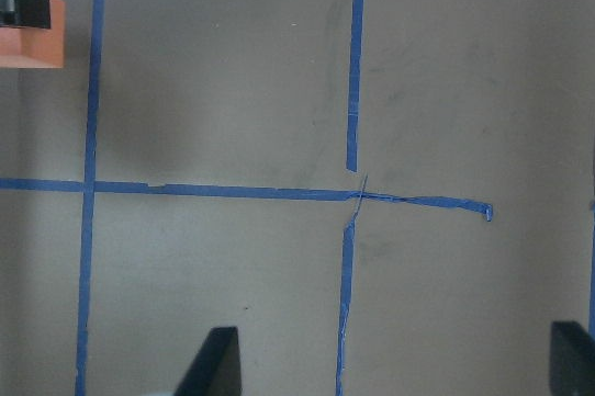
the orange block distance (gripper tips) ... 39.6 cm
